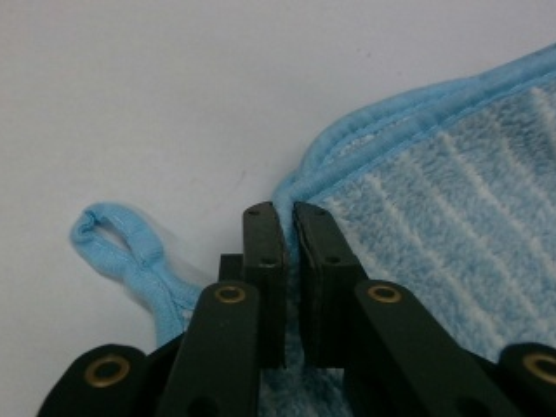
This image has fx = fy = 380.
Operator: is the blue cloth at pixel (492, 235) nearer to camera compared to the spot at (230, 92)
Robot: Yes
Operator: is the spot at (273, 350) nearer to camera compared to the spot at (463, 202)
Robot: Yes
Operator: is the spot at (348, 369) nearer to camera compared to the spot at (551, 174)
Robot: Yes
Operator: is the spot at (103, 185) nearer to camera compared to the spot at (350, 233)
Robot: No
